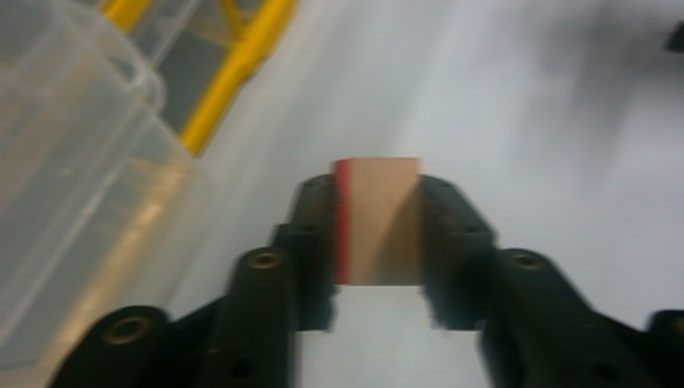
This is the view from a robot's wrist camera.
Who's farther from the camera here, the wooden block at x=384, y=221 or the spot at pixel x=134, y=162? The spot at pixel x=134, y=162 is farther.
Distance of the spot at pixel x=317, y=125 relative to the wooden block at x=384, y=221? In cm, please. roughly 19.1 cm
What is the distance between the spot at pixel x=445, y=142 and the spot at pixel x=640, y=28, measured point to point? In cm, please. Close to 20.3 cm.
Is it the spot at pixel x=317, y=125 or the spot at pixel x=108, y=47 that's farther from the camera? It's the spot at pixel x=317, y=125.
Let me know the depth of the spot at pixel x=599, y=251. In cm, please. It's about 23.7 cm away.
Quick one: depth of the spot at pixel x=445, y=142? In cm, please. I'd estimate 26.2 cm.
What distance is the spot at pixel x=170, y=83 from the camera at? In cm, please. The depth is 20.8 cm.
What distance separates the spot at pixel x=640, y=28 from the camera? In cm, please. The camera is 29.3 cm from the spot at pixel x=640, y=28.
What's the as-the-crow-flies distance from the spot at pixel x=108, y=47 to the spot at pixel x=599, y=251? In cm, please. Roughly 31.1 cm in a straight line.
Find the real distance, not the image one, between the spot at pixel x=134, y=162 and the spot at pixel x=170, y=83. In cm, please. Roughly 5.1 cm.
